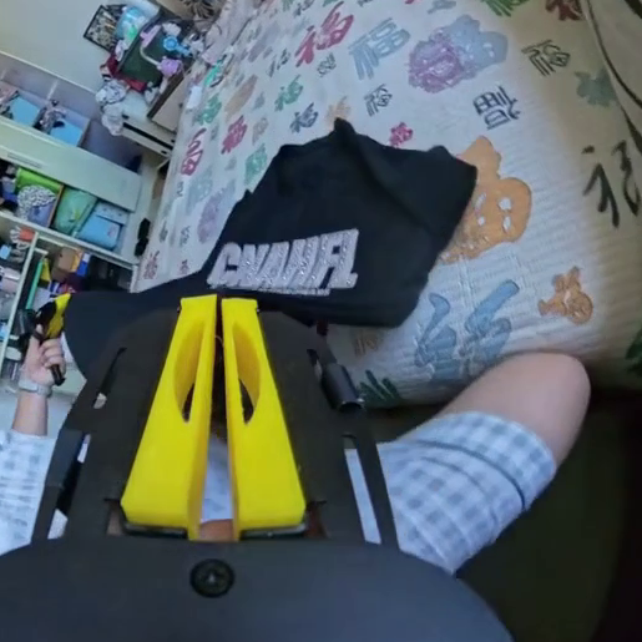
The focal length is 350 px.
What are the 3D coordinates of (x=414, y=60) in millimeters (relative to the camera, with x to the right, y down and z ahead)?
(231, -532, 631)

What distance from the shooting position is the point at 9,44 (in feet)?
5.517

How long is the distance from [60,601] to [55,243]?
339.4cm

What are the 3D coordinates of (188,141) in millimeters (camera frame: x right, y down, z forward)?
(-571, -837, 1421)

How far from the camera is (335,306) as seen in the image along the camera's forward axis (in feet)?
1.776

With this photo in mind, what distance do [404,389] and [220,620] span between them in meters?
0.539

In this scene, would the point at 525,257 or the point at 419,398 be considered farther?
the point at 419,398

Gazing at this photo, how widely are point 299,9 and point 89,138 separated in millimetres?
3086

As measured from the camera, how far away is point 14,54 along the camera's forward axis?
1.791m

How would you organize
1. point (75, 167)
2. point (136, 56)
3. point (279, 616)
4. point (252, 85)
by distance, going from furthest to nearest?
point (75, 167), point (136, 56), point (252, 85), point (279, 616)

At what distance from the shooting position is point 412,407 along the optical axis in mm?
588

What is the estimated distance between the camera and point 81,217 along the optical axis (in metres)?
2.692

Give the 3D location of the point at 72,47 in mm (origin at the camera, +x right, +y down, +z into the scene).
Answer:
(-1981, -2451, 1988)

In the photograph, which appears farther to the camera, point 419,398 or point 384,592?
point 419,398

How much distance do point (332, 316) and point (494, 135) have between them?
1.276 feet

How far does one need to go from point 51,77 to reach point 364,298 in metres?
3.791

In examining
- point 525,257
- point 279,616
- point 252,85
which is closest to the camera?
point 279,616

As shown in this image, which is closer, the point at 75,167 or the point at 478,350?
the point at 478,350

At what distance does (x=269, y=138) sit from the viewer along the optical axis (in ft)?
3.028

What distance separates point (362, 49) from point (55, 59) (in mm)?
3227

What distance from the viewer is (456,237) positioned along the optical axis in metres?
0.510

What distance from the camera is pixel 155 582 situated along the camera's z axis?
41 millimetres

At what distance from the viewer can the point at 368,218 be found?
1.858 feet
